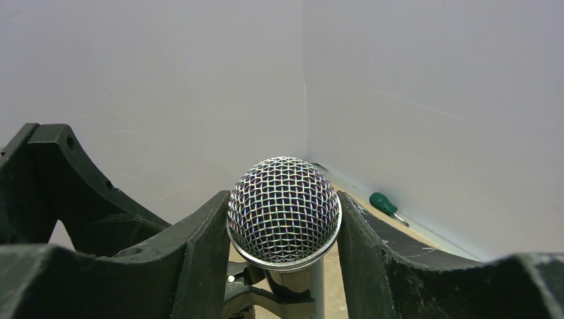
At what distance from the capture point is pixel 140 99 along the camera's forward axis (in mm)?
420

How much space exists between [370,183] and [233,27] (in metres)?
0.416

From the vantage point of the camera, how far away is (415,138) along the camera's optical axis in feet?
1.620

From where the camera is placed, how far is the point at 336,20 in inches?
19.39

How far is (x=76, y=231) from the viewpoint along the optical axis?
15.5 centimetres

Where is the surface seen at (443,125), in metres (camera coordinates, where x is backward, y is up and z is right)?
(-0.443, 0.059, 0.241)

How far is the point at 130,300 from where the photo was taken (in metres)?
0.051

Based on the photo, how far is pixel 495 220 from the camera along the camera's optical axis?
457 mm

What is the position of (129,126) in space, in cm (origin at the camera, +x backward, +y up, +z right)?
(-42.6, 5.5, -23.5)

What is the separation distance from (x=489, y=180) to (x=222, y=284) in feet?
1.492

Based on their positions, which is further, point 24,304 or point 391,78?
point 391,78

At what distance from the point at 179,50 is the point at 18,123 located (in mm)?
217

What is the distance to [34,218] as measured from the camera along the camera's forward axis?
132 millimetres

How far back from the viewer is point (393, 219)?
1.916ft

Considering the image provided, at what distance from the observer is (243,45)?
0.494 m

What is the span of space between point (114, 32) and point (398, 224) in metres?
0.568

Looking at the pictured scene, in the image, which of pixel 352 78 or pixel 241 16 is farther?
pixel 352 78

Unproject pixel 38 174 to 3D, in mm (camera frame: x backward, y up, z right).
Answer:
(-134, -5, -117)

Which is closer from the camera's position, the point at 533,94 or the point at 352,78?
the point at 533,94

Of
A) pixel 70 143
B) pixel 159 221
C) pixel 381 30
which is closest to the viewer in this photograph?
pixel 70 143

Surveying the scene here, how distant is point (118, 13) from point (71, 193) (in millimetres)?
313

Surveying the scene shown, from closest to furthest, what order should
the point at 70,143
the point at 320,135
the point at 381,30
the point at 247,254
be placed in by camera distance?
the point at 247,254 → the point at 70,143 → the point at 381,30 → the point at 320,135

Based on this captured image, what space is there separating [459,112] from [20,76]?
1.835 ft
